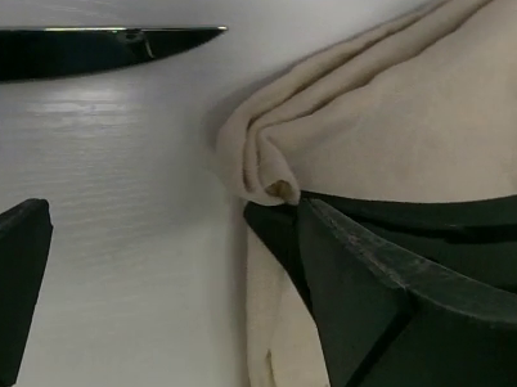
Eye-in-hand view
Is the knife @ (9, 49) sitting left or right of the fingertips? With the gripper as reference, the knife @ (9, 49) sits to the left.
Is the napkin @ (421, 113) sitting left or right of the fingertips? With the gripper as reference, the napkin @ (421, 113) sits to the right.
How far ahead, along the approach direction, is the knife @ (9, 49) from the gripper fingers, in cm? Measured along the approach axis, the fingertips are short of the knife @ (9, 49) by 4.0 cm.
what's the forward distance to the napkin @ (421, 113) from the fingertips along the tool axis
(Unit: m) Along where the gripper points, the separation between its tips and the napkin @ (421, 113) is 0.100 m.
